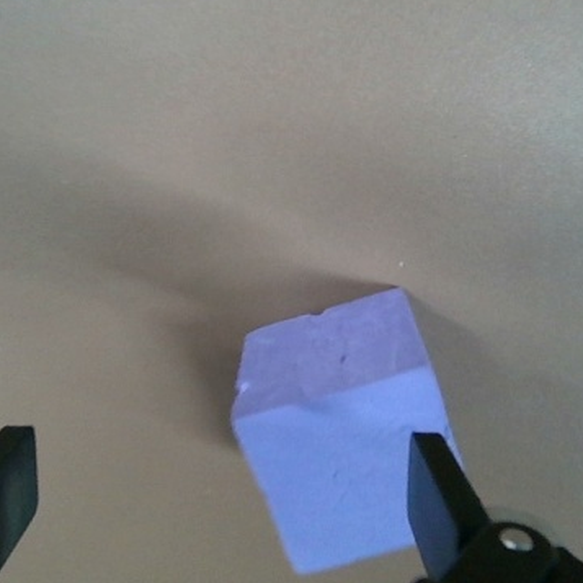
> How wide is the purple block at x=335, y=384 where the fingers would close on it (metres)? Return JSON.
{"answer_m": 0.058}
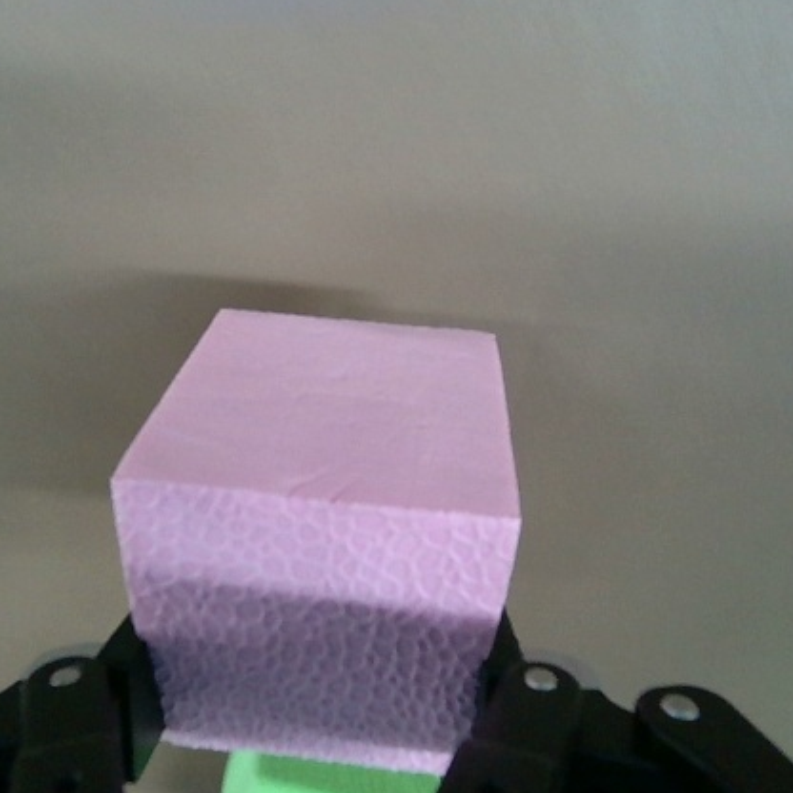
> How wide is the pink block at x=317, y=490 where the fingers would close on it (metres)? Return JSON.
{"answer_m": 0.059}
